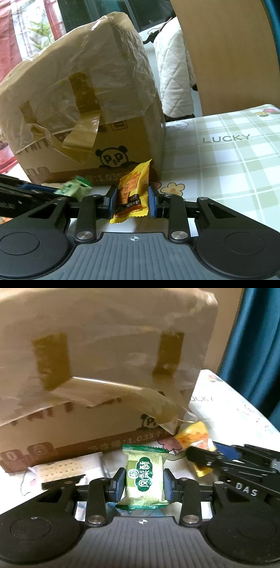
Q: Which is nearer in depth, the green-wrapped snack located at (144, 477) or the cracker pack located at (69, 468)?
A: green-wrapped snack
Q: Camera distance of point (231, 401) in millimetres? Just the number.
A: 394
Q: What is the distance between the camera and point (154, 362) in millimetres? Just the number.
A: 159
